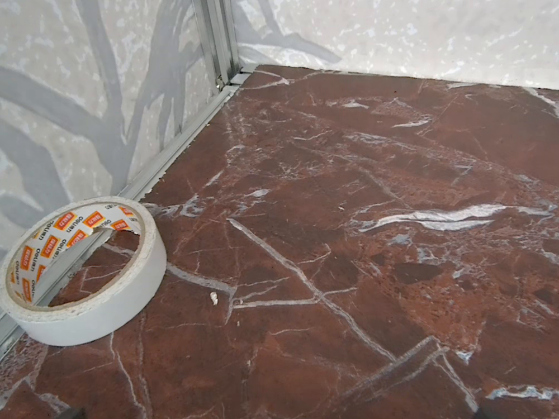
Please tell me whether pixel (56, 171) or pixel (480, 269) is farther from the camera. pixel (56, 171)
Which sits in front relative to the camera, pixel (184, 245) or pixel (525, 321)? pixel (525, 321)
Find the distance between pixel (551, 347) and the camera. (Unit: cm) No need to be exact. 18 cm
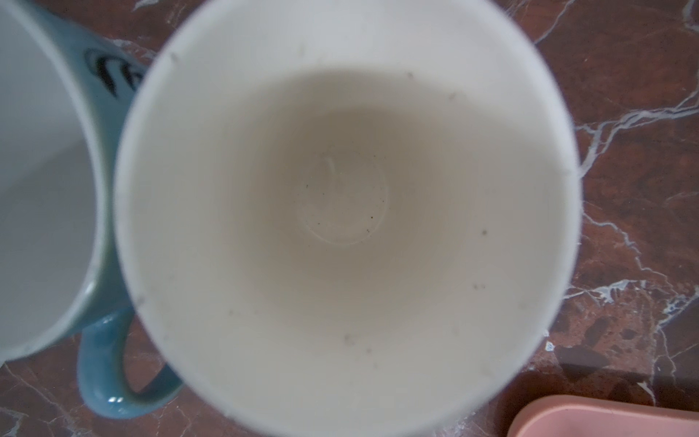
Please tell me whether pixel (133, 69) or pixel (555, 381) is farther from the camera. pixel (555, 381)
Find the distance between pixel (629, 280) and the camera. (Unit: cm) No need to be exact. 15 cm
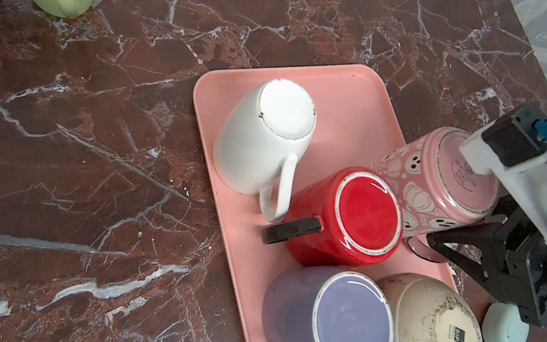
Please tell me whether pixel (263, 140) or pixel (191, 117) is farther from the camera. pixel (191, 117)
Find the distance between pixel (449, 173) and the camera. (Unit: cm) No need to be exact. 28 cm
